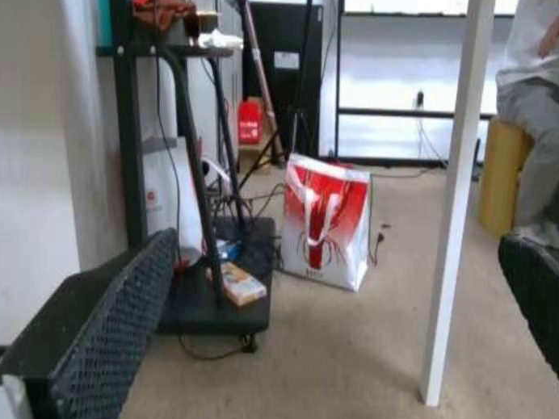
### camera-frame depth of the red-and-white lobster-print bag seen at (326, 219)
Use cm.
127.5 cm

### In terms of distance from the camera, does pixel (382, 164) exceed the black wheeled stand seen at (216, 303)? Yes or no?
Yes

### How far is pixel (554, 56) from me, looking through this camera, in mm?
1498 mm

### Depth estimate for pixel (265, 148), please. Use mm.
2519 mm

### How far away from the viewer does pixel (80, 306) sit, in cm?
7.9 cm

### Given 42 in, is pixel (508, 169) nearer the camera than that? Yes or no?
No

